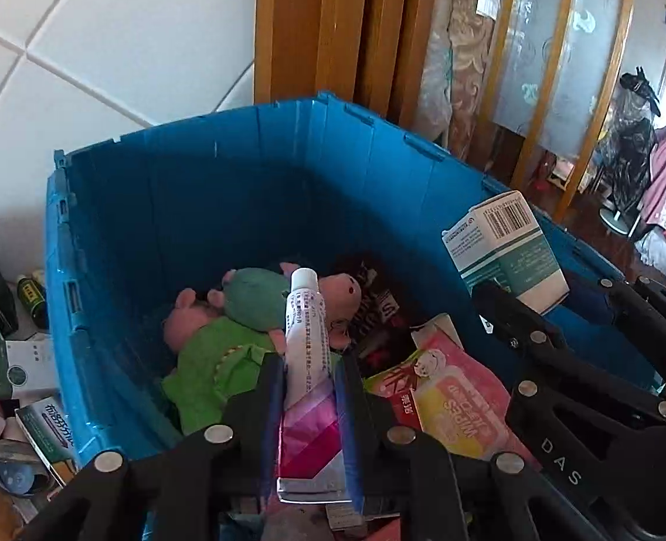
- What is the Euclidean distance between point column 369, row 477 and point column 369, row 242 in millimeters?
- 466 mm
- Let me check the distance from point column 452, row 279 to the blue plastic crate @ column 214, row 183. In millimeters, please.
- 368 mm
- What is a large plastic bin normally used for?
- It is normally used for storing or carrying things.
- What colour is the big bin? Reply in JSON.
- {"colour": "blue"}
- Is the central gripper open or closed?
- Closed on an object
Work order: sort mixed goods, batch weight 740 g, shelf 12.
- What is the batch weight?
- The batch weight is 740 g.
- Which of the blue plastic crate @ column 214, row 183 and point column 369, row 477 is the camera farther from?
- the blue plastic crate @ column 214, row 183
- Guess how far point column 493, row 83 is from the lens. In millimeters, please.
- 1140 mm
